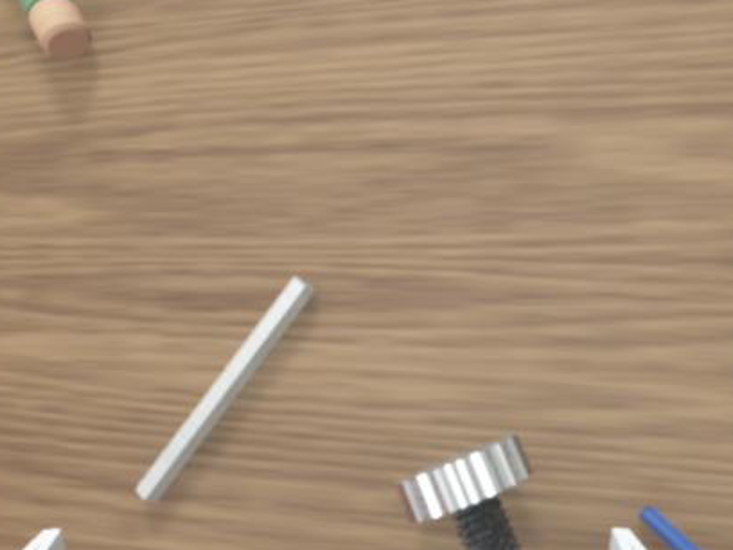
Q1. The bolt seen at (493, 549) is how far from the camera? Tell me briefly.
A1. Close to 11.6 cm.

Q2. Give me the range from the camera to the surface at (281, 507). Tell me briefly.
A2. Roughly 14.4 cm from the viewpoint.

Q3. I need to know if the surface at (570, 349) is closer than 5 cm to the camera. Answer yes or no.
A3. no

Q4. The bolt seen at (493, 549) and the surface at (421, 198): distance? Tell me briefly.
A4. Roughly 7.0 cm.

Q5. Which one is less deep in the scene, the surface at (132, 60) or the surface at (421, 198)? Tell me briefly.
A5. Should be the surface at (421, 198).

